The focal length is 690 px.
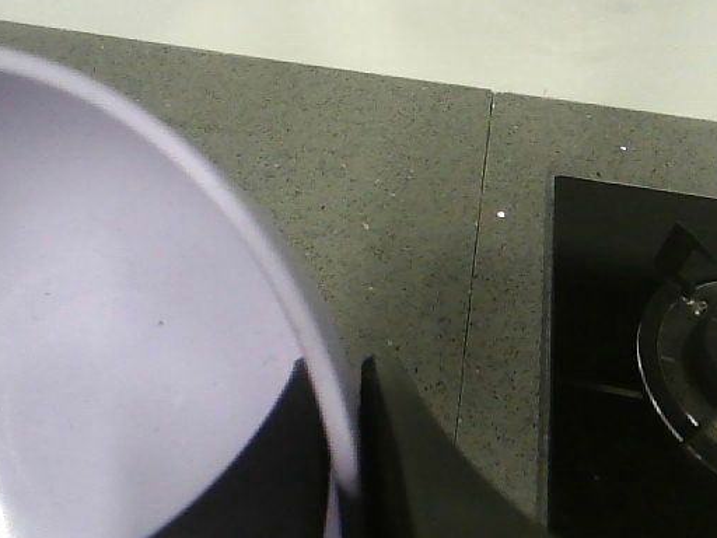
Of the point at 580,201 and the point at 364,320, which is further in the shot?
the point at 580,201

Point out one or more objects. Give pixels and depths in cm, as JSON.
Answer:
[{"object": "black hob", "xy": [658, 343], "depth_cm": 49.4}, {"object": "bowl", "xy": [86, 343], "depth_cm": 15.3}]

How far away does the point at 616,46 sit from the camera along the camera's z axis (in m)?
0.602

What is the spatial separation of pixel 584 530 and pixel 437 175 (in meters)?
0.301

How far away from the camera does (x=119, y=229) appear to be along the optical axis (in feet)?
0.468

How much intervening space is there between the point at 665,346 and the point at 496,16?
0.311 meters

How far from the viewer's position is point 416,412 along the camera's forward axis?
0.324 feet

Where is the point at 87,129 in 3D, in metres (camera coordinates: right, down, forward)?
(-0.050, -0.026, 0.128)

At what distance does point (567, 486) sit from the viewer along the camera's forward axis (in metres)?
0.441

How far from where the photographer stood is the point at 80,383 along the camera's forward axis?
0.154 m

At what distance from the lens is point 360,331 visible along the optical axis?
1.671ft

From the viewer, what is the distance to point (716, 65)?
598mm

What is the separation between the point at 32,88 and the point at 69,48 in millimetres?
653

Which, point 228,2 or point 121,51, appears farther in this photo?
point 121,51

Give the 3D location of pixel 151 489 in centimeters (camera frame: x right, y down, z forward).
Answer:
(-4.3, 4.6, 14.9)

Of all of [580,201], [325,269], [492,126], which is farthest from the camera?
[492,126]

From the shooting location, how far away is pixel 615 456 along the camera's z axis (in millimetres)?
453

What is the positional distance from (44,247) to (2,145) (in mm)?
25
